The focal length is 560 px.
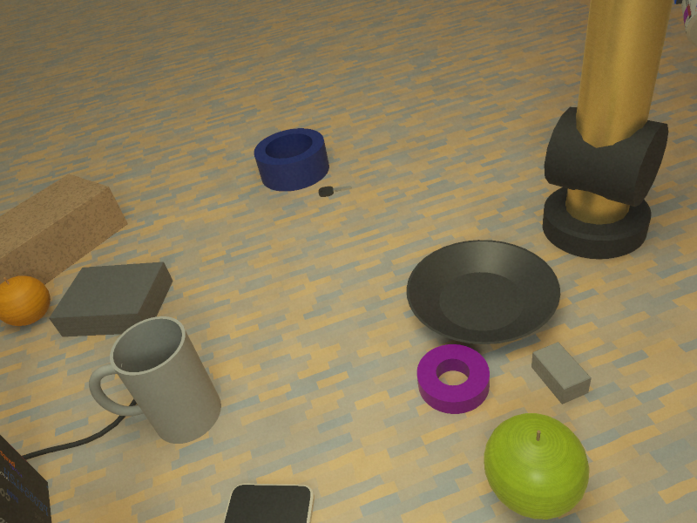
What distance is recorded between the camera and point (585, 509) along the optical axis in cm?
44.2

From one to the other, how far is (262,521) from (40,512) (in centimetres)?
20.0

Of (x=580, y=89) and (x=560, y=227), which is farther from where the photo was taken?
(x=560, y=227)

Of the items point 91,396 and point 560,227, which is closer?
point 91,396

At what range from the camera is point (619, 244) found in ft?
2.066

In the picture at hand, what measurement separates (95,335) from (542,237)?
564 millimetres

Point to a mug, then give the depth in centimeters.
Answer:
(164,387), 49.4 centimeters

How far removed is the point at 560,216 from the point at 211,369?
0.441 meters

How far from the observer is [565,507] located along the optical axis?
40.8 cm

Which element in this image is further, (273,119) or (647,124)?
(273,119)

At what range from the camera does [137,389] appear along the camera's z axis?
1.615ft

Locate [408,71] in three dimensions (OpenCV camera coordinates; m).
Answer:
(0.122, -0.390, 1.144)

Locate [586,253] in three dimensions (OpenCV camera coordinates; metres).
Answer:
(0.275, -0.010, 0.645)

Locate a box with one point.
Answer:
(111, 299)

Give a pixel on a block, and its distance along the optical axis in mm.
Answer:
(560, 372), 513 mm

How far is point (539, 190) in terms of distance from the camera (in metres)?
0.768

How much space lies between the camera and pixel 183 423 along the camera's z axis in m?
0.529

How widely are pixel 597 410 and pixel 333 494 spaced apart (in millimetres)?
248

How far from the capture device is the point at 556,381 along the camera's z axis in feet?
1.670

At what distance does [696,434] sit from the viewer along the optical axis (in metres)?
0.474
